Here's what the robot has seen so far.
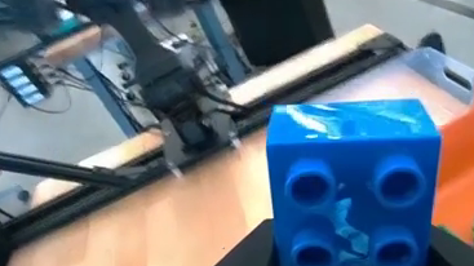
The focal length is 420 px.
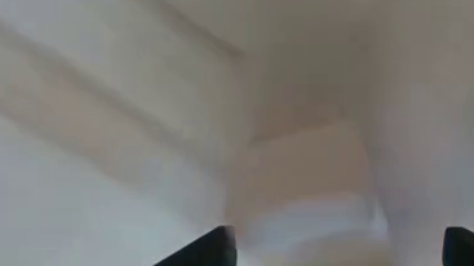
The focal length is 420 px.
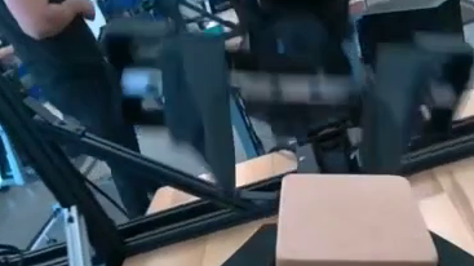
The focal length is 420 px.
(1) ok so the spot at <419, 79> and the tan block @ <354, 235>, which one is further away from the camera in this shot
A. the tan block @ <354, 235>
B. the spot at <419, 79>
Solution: B. the spot at <419, 79>
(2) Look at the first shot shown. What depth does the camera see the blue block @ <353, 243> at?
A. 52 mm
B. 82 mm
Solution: B. 82 mm
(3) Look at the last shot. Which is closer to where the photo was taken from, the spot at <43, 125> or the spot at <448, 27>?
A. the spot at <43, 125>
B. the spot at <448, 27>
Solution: A. the spot at <43, 125>
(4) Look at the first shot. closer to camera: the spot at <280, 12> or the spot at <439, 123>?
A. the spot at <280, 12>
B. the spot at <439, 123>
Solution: B. the spot at <439, 123>
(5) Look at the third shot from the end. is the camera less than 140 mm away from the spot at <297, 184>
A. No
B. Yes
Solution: B. Yes
